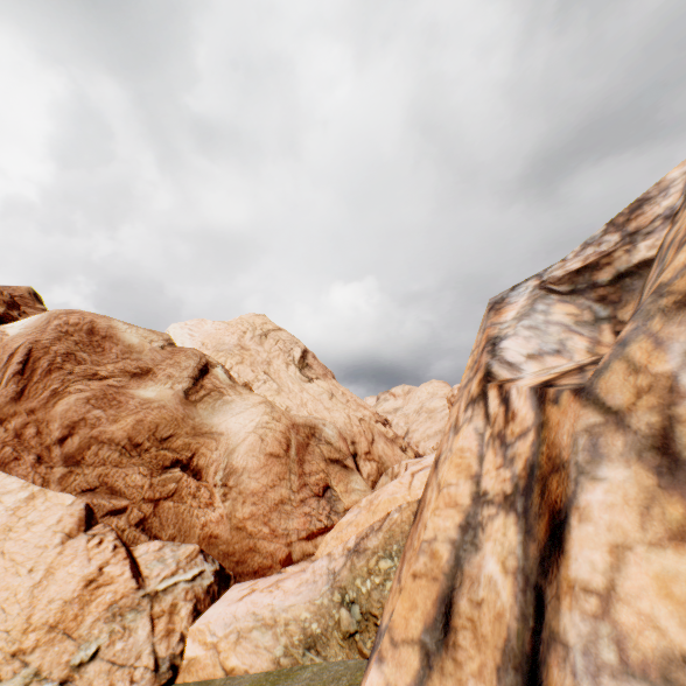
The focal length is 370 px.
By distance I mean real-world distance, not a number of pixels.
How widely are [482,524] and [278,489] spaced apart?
13730mm

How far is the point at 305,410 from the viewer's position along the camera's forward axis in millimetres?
22705

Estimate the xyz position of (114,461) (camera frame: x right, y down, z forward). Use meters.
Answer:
(-8.66, 4.51, 14.35)

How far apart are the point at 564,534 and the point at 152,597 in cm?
1345

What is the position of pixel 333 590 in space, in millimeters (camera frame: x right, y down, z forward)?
(-273, 6977, 10578)

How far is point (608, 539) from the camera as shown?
1874mm

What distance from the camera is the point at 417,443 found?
2143 inches

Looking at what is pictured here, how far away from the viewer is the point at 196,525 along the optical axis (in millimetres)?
14303

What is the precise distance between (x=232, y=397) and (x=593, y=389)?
56.5ft

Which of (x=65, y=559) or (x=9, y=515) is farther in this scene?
(x=9, y=515)

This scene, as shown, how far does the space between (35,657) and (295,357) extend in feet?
62.6

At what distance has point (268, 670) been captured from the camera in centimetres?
1007

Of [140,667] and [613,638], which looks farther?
[140,667]

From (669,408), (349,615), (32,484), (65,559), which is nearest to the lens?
(669,408)

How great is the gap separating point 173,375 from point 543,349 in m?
16.4

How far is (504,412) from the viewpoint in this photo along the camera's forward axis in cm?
346

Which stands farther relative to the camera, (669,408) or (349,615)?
(349,615)

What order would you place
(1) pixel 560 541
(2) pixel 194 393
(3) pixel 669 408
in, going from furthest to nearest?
(2) pixel 194 393 > (1) pixel 560 541 > (3) pixel 669 408

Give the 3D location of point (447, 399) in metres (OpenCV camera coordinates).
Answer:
(15.79, 8.59, 56.25)

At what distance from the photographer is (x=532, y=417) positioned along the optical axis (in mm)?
2925

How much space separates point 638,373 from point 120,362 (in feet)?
62.8

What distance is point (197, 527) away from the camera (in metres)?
14.3

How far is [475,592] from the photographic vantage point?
3.02 metres
